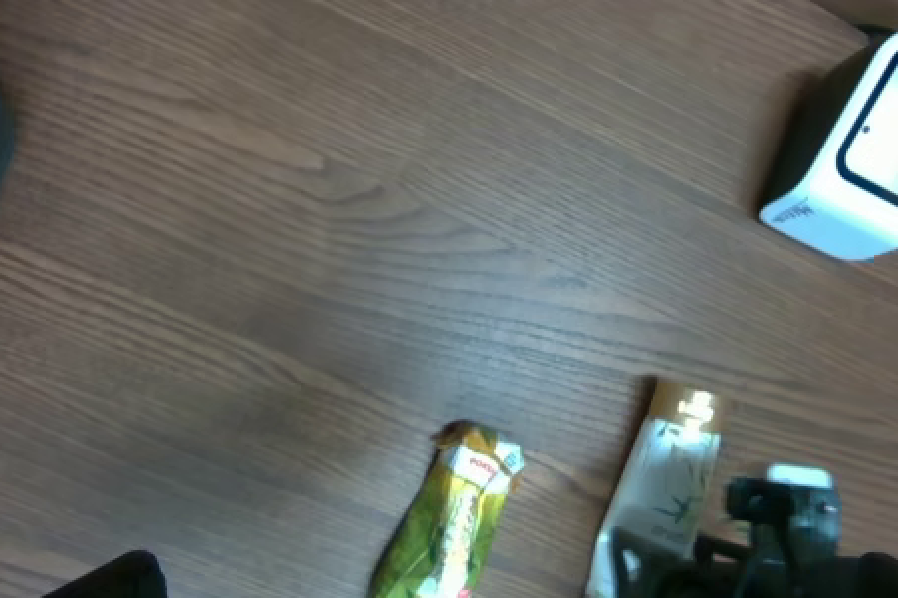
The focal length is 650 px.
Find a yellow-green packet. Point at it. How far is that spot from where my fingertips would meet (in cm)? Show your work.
Where the fingertips would meet: at (490, 590), depth ≈ 9.5 cm
Yellow-green packet: at (437, 555), depth ≈ 37.9 cm
Forward = object depth − fingertip depth = 37.9 − 9.5 = 28.4 cm
Right of the fingertips ≈ -3.4 cm
Down from the fingertips ≈ 8.0 cm
Total distance = √(forward² + right² + down²) = √(28.4² + (-3.4)² + 8.0²) = 29.7 cm
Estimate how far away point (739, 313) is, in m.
0.459
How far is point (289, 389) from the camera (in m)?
0.403
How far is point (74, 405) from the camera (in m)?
0.381
